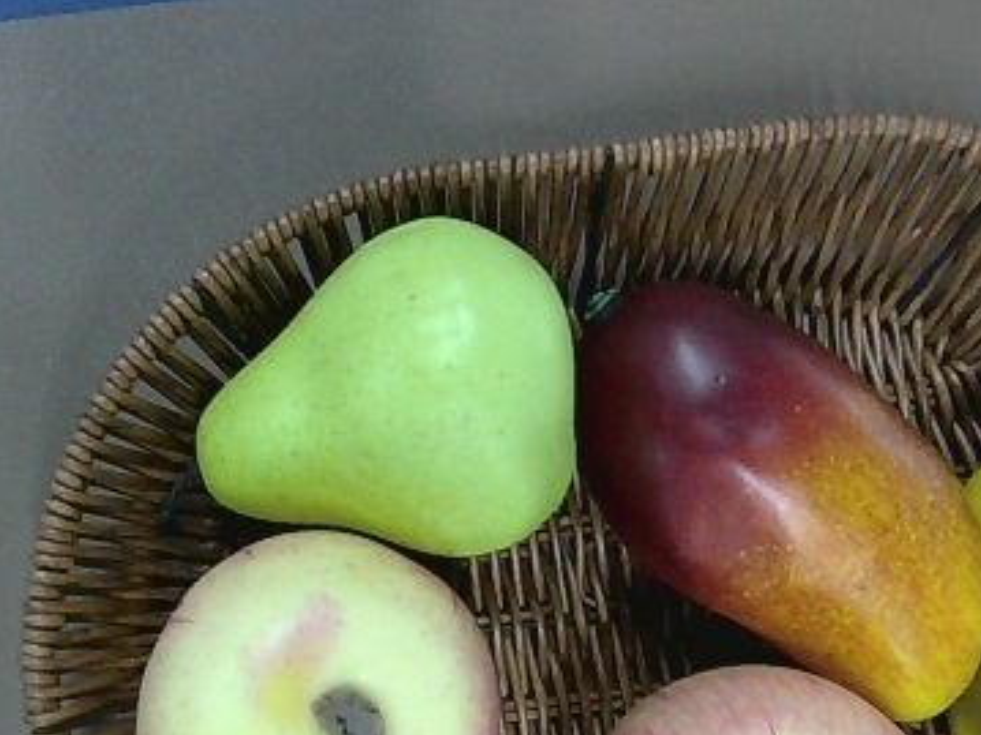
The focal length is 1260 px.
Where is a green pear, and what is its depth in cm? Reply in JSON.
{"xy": [408, 413], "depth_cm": 26.3}
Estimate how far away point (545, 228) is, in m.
0.313
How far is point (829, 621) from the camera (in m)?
0.276
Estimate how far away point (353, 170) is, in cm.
33.8
